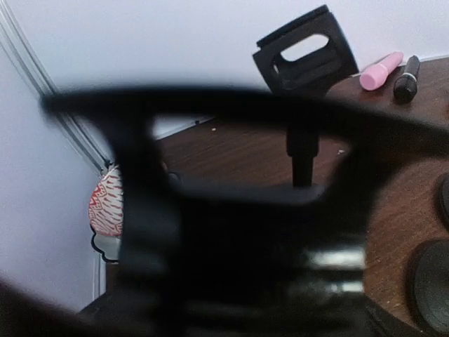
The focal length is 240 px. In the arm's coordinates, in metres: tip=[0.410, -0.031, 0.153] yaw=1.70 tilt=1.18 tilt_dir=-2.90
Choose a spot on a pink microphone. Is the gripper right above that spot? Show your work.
Pink microphone: pixel (374, 75)
Going straight down, the gripper lands at: (268, 327)
Offset right in the picture ~ 0.242 m
Offset up in the picture ~ 0.351 m
Picture right, in the arm's axes = (cos(yaw), sin(yaw)) = (cos(1.70), sin(1.70)) = (-0.129, 0.992)
Picture up, in the arm's axes = (-sin(yaw), cos(yaw)) = (-0.992, -0.129)
Move = offset right * picture right + offset up * picture up = 0.242 * (-0.129, 0.992) + 0.351 * (-0.992, -0.129) = (-0.379, 0.195) m
Target = tip + move = (0.410, -0.031) + (-0.379, 0.195) = (0.031, 0.164) m
Length of the move = sqrt((-0.379)**2 + 0.195**2) = 0.426 m
Lined up (within 0.02 m)? 0.426 >= 0.02, so no
